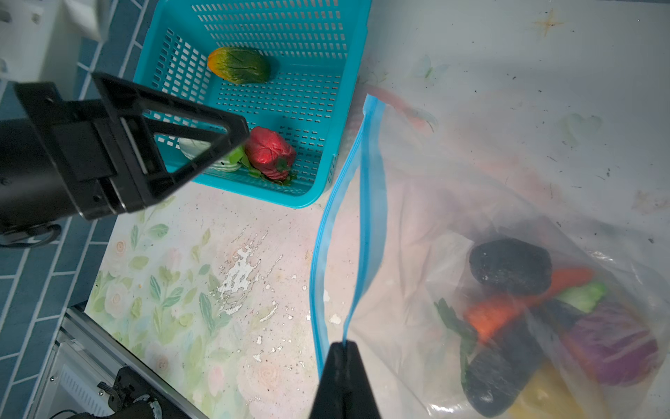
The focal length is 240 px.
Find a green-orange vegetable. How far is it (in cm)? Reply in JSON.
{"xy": [239, 65], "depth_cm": 39.8}
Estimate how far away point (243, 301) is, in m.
0.386
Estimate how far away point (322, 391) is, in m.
0.070
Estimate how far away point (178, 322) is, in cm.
42.0
